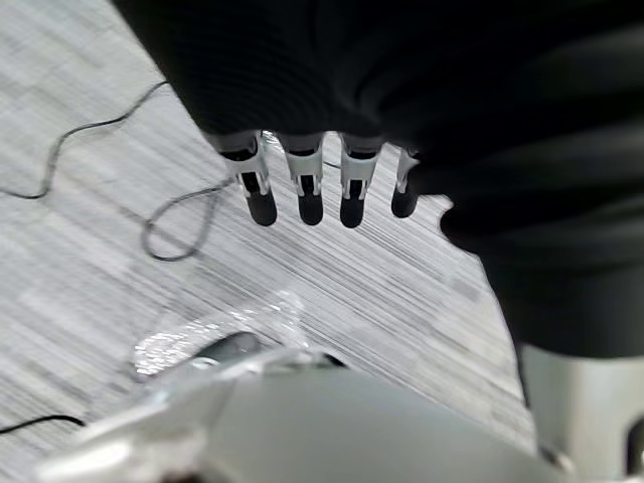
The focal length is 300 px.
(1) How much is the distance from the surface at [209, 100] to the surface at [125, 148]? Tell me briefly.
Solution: Looks like 539 millimetres.
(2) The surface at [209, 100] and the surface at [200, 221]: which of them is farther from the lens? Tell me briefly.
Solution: The surface at [200, 221], by depth.
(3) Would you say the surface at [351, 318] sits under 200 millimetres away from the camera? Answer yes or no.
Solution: no
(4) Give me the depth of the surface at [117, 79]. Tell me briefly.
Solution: It's roughly 516 millimetres from the lens.
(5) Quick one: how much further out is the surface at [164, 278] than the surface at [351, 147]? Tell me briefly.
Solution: 353 millimetres farther.
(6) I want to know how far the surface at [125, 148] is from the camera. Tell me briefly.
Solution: Around 502 millimetres.
